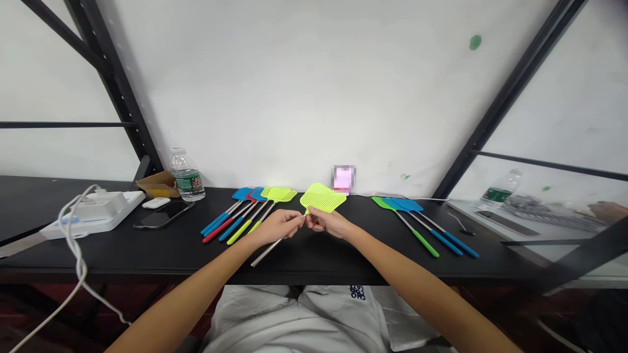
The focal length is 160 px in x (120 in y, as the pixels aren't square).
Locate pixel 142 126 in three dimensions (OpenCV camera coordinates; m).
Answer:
(-0.558, -0.215, 0.500)

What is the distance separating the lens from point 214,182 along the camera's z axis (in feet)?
2.08

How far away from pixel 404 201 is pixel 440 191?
186 mm

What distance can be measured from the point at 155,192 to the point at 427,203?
40.16 inches

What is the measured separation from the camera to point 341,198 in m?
0.41

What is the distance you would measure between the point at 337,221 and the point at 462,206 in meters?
0.67

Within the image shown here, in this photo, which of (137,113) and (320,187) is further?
(137,113)

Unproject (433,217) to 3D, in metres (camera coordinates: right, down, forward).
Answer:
(0.409, 0.188, 0.550)

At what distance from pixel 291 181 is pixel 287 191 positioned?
0.183 ft

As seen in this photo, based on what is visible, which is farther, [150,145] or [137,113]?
[150,145]

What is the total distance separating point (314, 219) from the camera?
39.9cm

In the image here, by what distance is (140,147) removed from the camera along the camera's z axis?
1.728ft

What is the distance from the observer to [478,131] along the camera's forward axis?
21.48 inches

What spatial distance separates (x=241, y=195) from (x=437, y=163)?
78.0 centimetres

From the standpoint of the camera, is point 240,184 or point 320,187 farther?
point 240,184

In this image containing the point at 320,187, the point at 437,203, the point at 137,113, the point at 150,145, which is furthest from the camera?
the point at 437,203

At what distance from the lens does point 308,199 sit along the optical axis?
15.51 inches

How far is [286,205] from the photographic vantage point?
0.54 metres

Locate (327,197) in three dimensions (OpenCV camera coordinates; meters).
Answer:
(0.027, 0.068, 0.403)

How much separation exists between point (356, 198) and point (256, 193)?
409mm

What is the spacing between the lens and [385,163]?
61.9cm

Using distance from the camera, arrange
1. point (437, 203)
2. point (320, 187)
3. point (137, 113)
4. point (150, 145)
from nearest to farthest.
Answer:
point (320, 187)
point (137, 113)
point (150, 145)
point (437, 203)

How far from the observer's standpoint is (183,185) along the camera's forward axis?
0.48 meters
